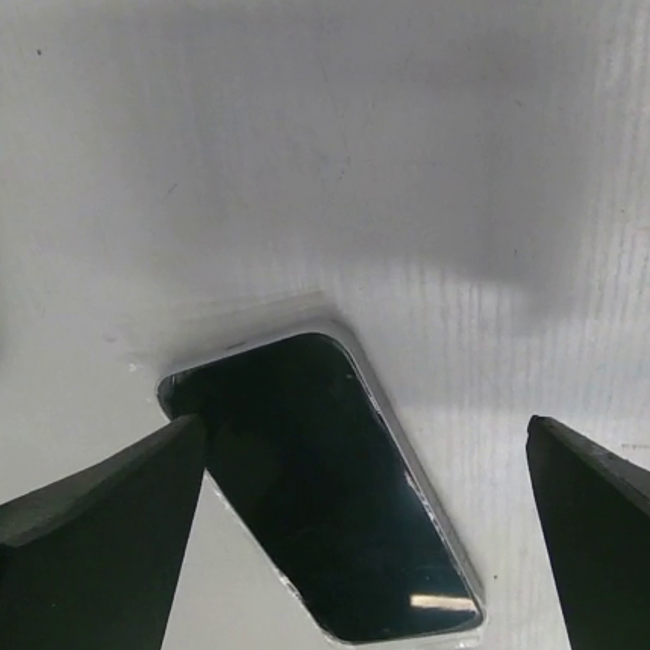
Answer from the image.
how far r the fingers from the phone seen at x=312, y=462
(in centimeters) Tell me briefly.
Around 6.5 centimetres to the phone seen at x=312, y=462.

